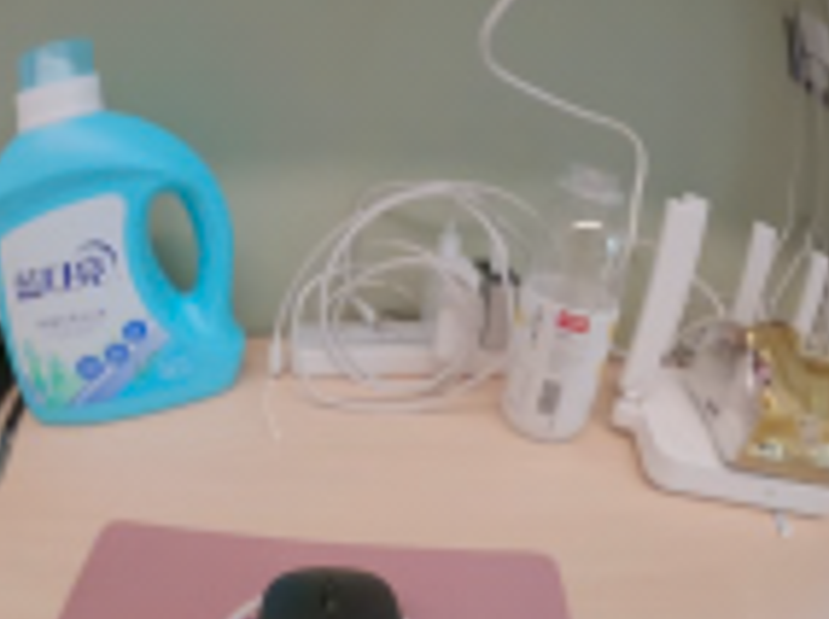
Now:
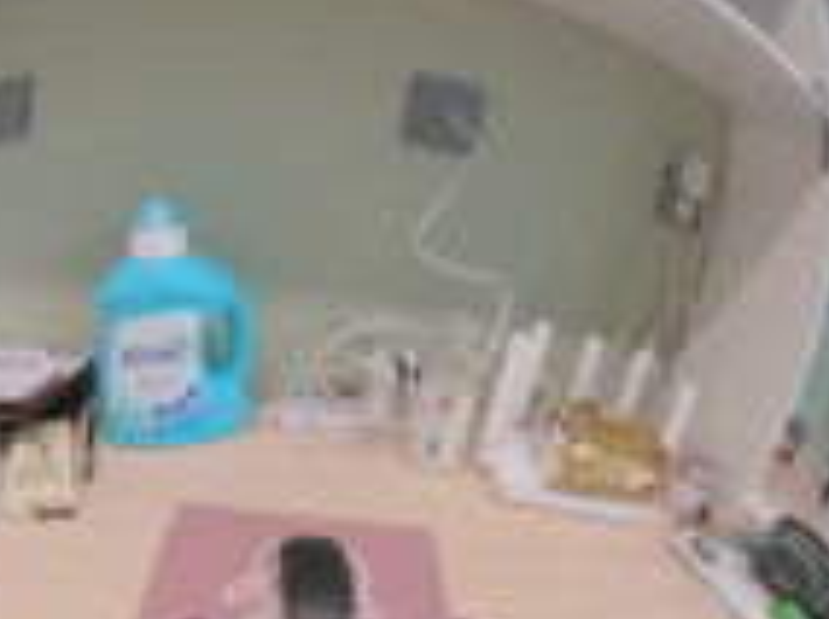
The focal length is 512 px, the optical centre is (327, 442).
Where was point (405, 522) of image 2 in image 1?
[508, 543]
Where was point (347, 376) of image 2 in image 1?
[398, 284]
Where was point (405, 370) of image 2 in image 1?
[493, 271]
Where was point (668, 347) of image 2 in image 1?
[822, 256]
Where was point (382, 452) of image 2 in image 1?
[462, 409]
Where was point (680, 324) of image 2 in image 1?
out of view
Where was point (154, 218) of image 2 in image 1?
[48, 71]
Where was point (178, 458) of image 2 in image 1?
[126, 438]
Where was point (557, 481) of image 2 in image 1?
[745, 456]
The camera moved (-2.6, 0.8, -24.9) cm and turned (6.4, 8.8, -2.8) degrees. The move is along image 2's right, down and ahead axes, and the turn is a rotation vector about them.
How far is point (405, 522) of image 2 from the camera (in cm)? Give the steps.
In image 1: (508, 543)
Lens distortion: too large to triangulate
Estimated depth ≈ 52.4 cm
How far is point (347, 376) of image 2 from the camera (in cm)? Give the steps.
In image 1: (398, 284)
Lens distortion: small
With the camera's turn undone = (398, 284) rotated by (-6.4, -8.8, 2.8) degrees = (324, 348)
Parallax in y = 348 - 376 = -28 px
Pixels from centre = 348 - 442 = -94 px
Depth = (focal length * move down - pixels from centre * move ahead) / parallax = (512 * 0.8 - (-94) * (-24.9)) / (-28) = (409.6 - 2340.6) / (-28) = -1931 / (-28) = 69.0 cm
